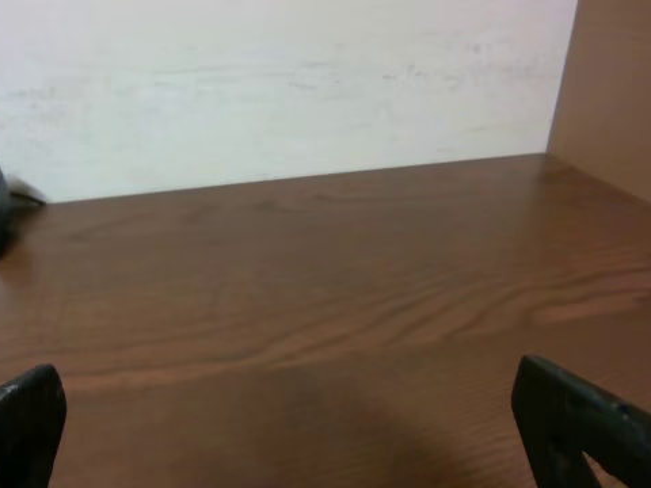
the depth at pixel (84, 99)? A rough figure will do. Somewhere near 50 centimetres.
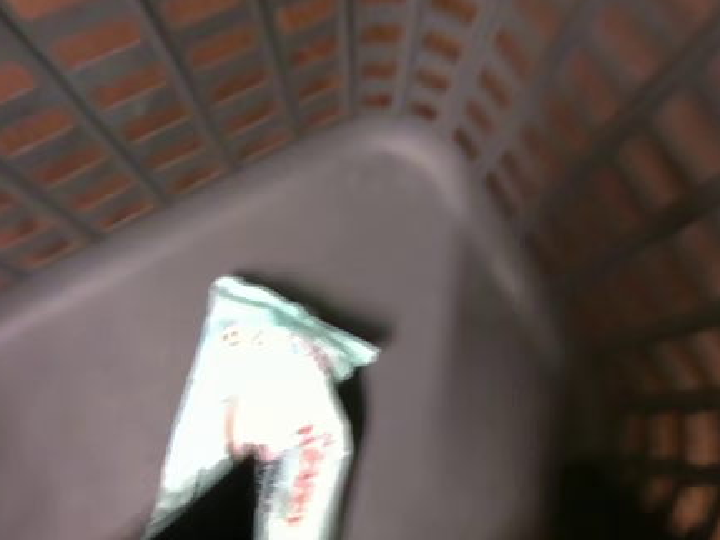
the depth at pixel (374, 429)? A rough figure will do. Somewhere near 26 centimetres.
